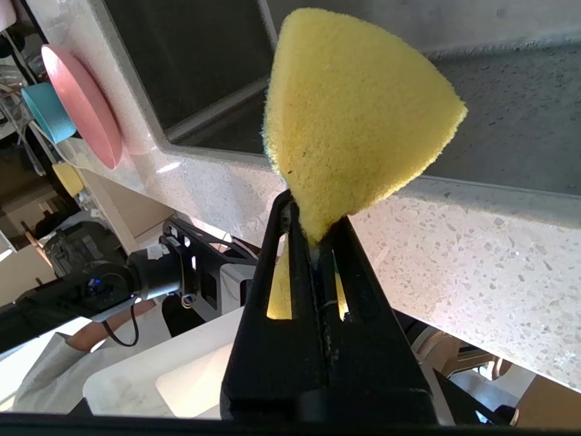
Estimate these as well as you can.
Prompt: What's the length of the vector from the point at [102, 145] to the point at [47, 104]? I need it in meters. Tell me briefly.
Response: Around 0.202 m, point to point.

Prompt: i need the depth for the point at [102, 145]
I need it in meters. Tell me briefly.
Response: Estimated at 0.636 m.

Prompt: What is the distance between the camera and the point at [552, 211]? I need it in meters. Tell me briefly.
Response: Depth: 0.169 m.

Prompt: How far from the camera would you say the point at [449, 258] is? I need it in meters. Answer in a sentence.
Response: I'd say 0.220 m.

Prompt: Determine the distance from the point at [532, 35] to the point at [552, 211]. I need it in meters. Answer in a sentence.
Response: The distance is about 0.230 m.

